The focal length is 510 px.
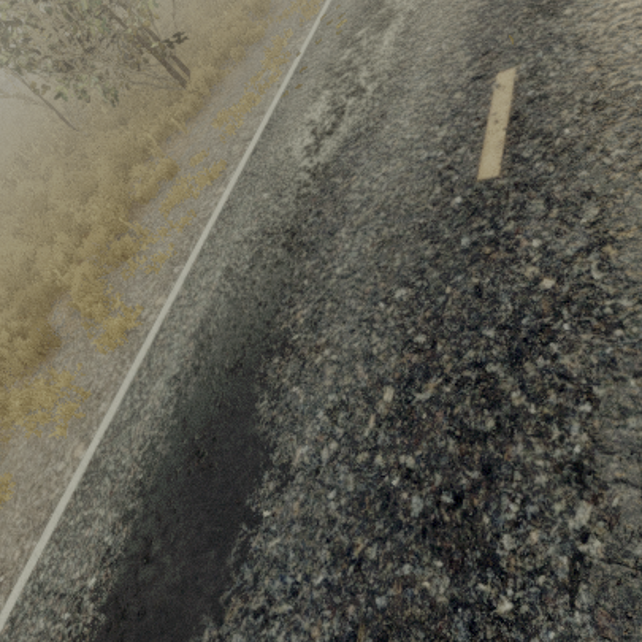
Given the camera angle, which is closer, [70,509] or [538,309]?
[538,309]

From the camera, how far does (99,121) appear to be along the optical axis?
1246 cm

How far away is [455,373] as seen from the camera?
3308mm

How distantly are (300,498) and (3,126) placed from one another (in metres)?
24.5

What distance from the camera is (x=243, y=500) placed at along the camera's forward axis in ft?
11.7

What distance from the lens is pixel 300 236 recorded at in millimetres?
5149

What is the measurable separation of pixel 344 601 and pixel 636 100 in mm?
4039

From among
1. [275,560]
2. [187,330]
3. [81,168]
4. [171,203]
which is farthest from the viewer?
[81,168]

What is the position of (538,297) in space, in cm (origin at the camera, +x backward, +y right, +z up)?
(-334, 138, 16)

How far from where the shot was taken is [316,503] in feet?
10.7

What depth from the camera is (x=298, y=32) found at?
9.60m

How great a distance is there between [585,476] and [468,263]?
5.52 feet

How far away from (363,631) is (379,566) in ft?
1.06

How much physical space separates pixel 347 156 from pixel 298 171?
70 centimetres

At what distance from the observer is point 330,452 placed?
344 centimetres

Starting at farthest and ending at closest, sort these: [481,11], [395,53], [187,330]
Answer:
[395,53] > [481,11] > [187,330]

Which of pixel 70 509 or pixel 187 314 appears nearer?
pixel 70 509

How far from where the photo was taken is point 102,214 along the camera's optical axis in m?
7.88

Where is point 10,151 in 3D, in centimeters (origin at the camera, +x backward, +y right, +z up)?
(-1845, -1182, 646)

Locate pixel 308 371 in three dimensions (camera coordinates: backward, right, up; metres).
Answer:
(-3.98, -0.11, -0.39)

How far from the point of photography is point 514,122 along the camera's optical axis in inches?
175

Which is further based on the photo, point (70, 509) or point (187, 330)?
point (187, 330)

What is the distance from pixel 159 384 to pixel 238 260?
1.58m
